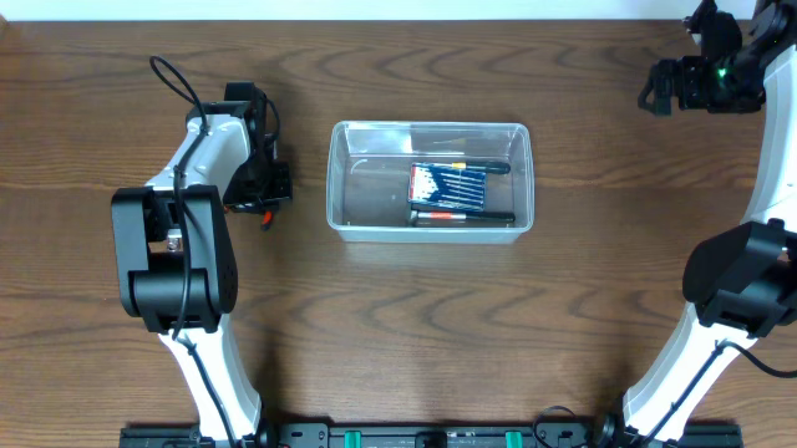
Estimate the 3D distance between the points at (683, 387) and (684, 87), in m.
0.353
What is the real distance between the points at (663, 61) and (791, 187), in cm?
28.3
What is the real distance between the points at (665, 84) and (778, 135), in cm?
21.9
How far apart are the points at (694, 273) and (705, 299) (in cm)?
3.4
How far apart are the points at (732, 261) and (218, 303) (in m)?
0.458
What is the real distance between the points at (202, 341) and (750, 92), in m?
0.661
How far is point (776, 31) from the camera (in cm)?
53.6
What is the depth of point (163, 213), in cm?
54.6
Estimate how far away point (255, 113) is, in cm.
71.9
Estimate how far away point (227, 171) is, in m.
0.634
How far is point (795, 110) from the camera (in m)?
0.501
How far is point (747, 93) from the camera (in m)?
0.650
